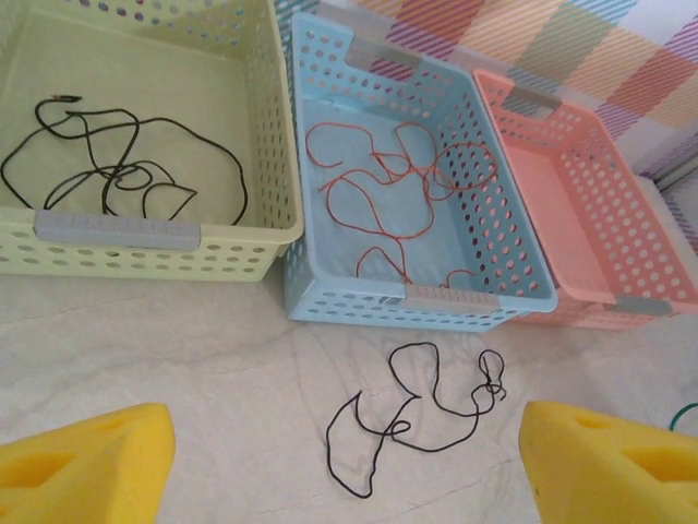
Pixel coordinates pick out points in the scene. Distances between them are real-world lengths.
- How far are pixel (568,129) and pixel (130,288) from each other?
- 0.567 m
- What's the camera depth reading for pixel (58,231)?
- 0.213 m
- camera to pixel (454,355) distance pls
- 0.374 m
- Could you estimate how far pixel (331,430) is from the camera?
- 0.298 m
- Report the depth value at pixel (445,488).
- 0.309 m
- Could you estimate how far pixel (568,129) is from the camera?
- 0.573 m
